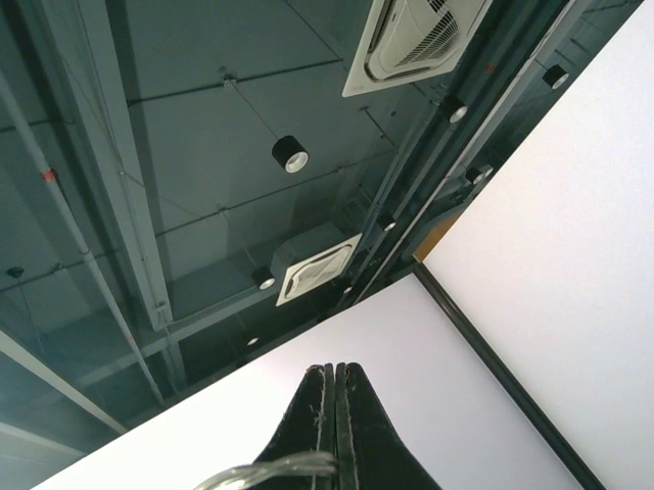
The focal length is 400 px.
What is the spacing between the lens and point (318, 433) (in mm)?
68

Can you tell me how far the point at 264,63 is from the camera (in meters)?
2.481

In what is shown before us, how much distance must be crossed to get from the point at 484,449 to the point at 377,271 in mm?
4611

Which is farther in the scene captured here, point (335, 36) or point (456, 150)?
point (456, 150)

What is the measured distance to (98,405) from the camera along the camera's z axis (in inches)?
155.08

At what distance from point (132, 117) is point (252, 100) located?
2.522 feet

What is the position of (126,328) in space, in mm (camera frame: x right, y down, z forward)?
(-1606, 669, 3246)

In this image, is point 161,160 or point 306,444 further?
point 161,160

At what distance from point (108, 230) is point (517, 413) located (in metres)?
2.921

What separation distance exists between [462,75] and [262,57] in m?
1.820

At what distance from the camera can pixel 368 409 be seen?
0.228 feet

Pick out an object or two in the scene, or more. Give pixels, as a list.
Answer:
- thin clear light-string wire [267,472]

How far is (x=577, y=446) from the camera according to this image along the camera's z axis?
92.8cm

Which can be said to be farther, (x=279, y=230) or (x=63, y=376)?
(x=279, y=230)

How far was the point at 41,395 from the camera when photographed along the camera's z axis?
132.16 inches

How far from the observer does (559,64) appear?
3830 millimetres

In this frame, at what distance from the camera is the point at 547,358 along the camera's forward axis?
2.950 ft

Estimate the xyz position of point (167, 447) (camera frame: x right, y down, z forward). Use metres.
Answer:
(-0.310, 0.400, 0.787)
